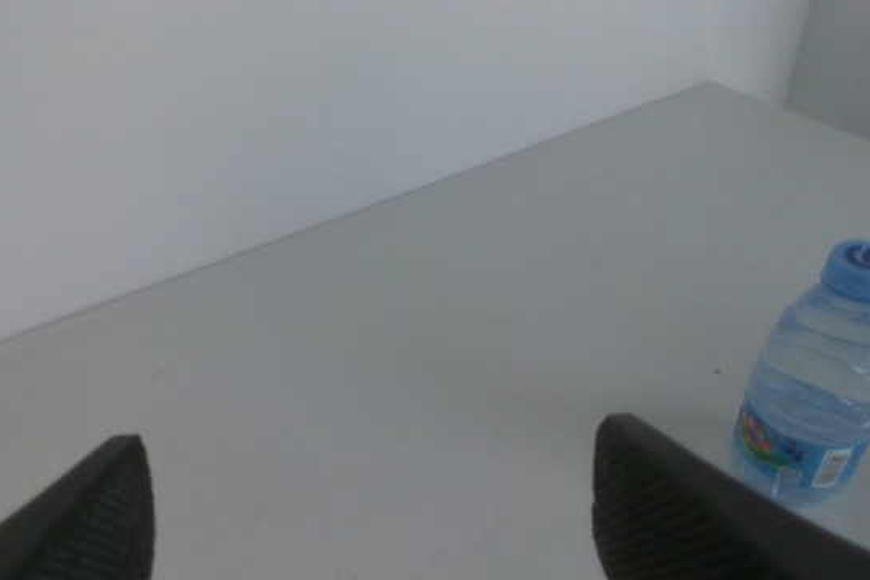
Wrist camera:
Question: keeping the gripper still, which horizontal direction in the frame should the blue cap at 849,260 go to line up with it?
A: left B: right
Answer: A

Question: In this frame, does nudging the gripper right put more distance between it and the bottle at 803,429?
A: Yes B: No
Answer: B

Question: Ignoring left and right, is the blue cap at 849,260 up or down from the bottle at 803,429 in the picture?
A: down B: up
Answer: B

